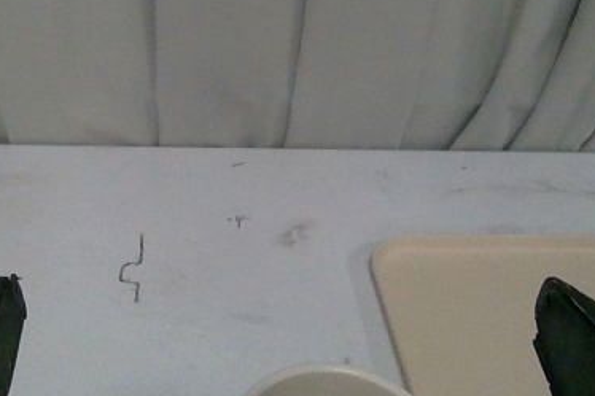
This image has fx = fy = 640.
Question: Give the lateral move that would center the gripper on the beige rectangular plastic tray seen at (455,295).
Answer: 16.6 centimeters right

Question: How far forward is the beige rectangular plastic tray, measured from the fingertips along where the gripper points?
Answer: ~25.5 centimeters

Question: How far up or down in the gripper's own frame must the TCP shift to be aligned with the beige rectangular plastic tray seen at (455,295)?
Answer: 25.1 centimeters down

